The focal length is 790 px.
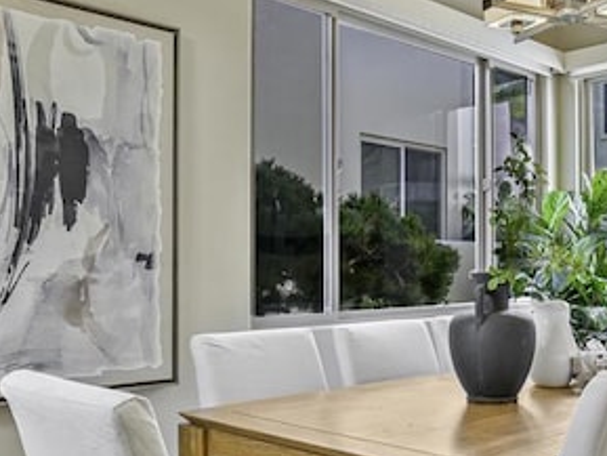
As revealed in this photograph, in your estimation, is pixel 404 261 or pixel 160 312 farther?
pixel 404 261

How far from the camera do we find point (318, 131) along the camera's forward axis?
384 centimetres

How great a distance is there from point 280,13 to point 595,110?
2.43 meters

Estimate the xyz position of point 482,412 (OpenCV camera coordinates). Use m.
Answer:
(0.51, 0.53, 2.17)

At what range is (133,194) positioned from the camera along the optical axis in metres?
3.00

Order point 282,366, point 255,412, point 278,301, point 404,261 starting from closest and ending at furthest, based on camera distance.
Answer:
point 255,412, point 282,366, point 278,301, point 404,261

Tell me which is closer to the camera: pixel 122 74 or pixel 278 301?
pixel 122 74

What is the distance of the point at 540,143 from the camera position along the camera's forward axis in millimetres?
5088

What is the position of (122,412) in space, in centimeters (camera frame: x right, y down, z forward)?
(-30, 31, 135)

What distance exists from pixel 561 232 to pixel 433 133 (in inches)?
40.2

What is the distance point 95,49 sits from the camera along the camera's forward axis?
9.64 ft

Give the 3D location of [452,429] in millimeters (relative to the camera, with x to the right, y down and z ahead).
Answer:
(380, 514, 1950)

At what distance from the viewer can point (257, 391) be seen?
257cm

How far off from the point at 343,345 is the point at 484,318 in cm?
68

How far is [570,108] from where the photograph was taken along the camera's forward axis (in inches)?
201

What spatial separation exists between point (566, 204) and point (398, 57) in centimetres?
139

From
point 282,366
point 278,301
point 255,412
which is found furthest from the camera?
point 278,301

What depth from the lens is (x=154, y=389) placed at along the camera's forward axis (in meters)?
3.06

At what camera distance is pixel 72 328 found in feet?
9.25

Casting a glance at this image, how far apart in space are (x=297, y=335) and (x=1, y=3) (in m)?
1.45

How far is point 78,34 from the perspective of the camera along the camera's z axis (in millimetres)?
2900

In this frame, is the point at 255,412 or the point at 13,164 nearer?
the point at 255,412

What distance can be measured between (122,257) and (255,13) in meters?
1.31
